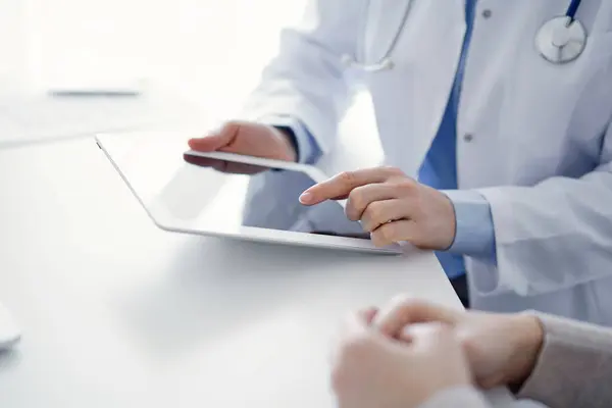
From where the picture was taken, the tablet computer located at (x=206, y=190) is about 82 cm away.
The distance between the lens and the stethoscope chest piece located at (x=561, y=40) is 91 cm.
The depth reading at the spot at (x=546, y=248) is 86 cm.
